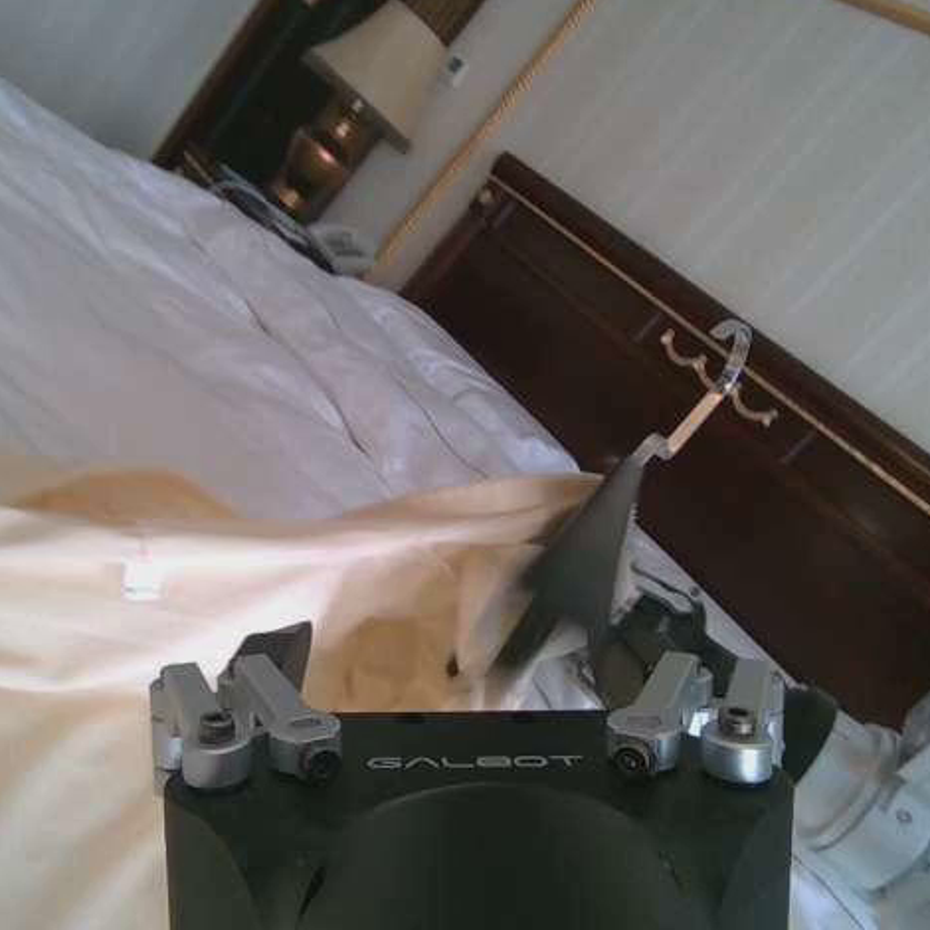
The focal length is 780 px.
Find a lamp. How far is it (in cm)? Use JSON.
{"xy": [380, 68], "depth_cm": 238.0}
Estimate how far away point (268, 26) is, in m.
3.410
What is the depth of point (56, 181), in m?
1.089
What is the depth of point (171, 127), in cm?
358.0
